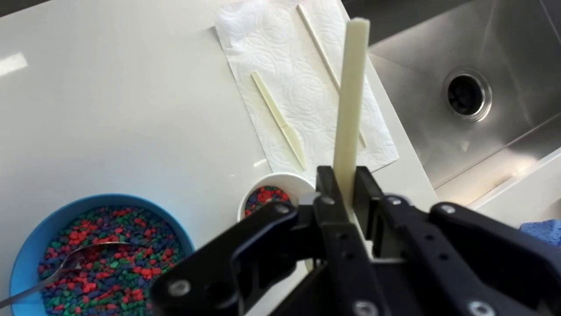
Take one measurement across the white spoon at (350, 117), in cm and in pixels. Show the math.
True span: about 1.1 cm
Endpoints: (337, 116), (360, 118)
Span in pixels = sqrt((360 - 337)^2 + (118 - 116)^2) = 23 px
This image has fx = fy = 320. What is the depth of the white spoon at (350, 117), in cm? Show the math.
Depth = focal length * true span / span in pixels = 320 * 1.1 / 23 = 15.3 cm
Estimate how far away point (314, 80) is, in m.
0.450
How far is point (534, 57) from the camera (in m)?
0.743
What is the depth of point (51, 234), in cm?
33.2
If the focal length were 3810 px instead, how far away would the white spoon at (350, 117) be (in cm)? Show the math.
Depth = focal length * true span / span in pixels = 3810 * 1.1 / 23 = 182.2 cm
